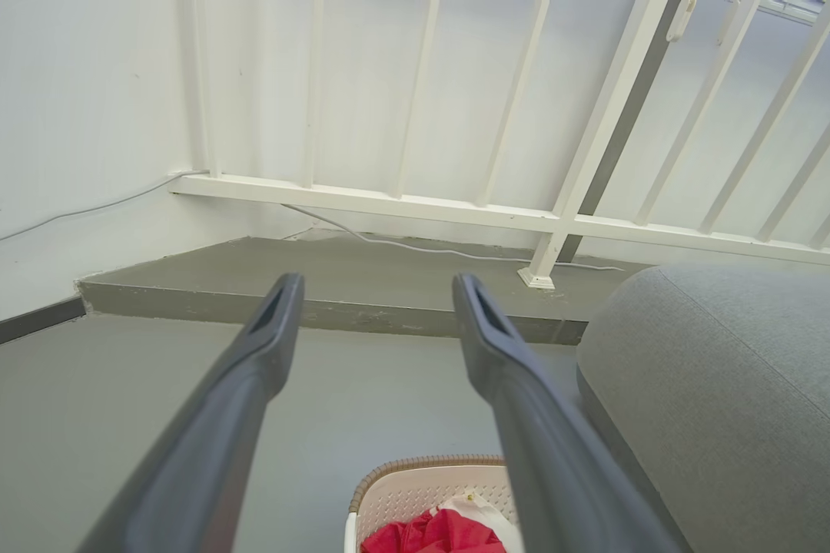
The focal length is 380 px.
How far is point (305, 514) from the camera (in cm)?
48.9
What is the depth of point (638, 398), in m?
0.515
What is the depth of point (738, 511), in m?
0.364
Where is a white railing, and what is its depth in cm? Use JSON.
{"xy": [558, 223], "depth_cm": 85.1}
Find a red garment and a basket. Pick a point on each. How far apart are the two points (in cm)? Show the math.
Red garment: at (442, 532), depth ≈ 44.0 cm
Basket: at (411, 485), depth ≈ 44.0 cm
Offset across the image ≈ 7.0 cm
Depth offset = 44.0 - 44.0 = 0.0 cm
Distance = √(offset across the image² + depth offset²) = √(7.0² + 0.0²) = 7.0 cm
